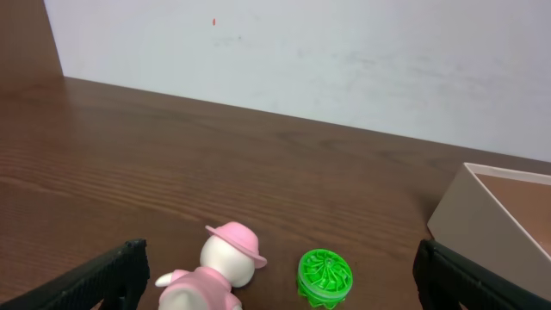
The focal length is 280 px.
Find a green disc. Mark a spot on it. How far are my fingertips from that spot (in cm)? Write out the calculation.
Where the fingertips would meet: pixel (275, 254), depth ~ 9.5 cm
Green disc: pixel (325, 275), depth ~ 25.4 cm
Ahead = object depth - fingertip depth = 25.4 - 9.5 = 15.9 cm
Right of the fingertips ~ 4.4 cm
Down from the fingertips ~ 7.6 cm
Distance = sqrt(ahead**2 + right**2 + down**2) = sqrt(15.9**2 + 4.4**2 + 7.6**2) = 18.2 cm
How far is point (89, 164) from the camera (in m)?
0.38
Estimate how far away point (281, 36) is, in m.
0.53
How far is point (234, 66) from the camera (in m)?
0.57
